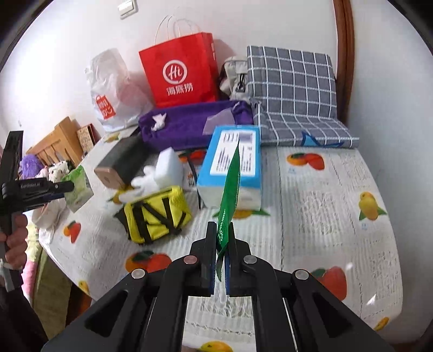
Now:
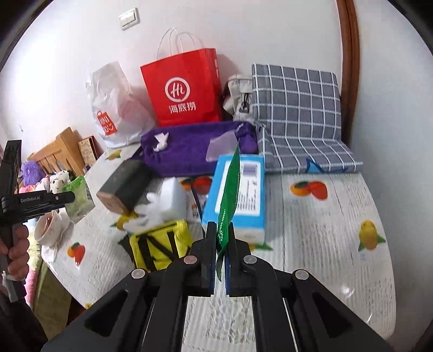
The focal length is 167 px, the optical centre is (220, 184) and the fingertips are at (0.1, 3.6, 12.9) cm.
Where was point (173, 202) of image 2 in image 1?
[169, 169]
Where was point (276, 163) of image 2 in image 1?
[272, 135]
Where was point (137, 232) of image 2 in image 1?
[132, 201]
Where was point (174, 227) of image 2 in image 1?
[170, 193]
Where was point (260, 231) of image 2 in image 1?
[256, 191]
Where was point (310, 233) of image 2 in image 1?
[308, 200]
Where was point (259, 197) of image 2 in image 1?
[254, 160]
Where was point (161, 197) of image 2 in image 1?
[157, 166]
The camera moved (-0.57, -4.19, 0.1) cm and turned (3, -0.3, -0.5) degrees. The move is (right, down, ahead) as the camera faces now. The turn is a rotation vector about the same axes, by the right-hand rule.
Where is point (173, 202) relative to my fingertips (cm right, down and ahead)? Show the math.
Same point in image 1: (169, 169)
Lens distortion: small
Without the rotation = (169, 169) rotated by (-3, 0.3, 0.5) degrees = (170, 177)
Parallax in y = 177 - 202 = -25 px
Pixels from centre = 177 - 184 = -7 px
Depth = (focal length * move down - pixels from centre * move ahead) / parallax = (167 * (-4.19) - (-7) * 0.1) / (-25) = (-699.73 - (-0.7)) / (-25) = -699.03 / (-25) = 28.0 cm
Right of the camera = (x - centre x) * depth / focal length = (173 - 220) * 28.0 / 167 = -7.9 cm
Down from the camera = (y - centre y) * depth / focal length = (202 - 184) * 28.0 / 167 = 3.0 cm
Offset = (right, down, depth) - fingertips = (-7.9, 3.0, 28.0) - (0.1, 3.6, 12.9) = (-8.0, -0.6, 15.1) cm
Would the fingertips close on that exact spot? no
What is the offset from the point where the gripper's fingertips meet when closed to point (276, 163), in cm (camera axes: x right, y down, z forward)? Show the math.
Same point in image 1: (272, 135)
Lens distortion: too large to triangulate
Depth ≈ 34.3 cm
Right of the camera ≈ 12.2 cm
Down from the camera ≈ -4.5 cm
Offset = (right, down, depth) - fingertips = (12.2, -4.5, 34.3) - (0.1, 3.6, 12.9) = (12.1, -8.1, 21.4) cm
Would the fingertips close on that exact spot? no
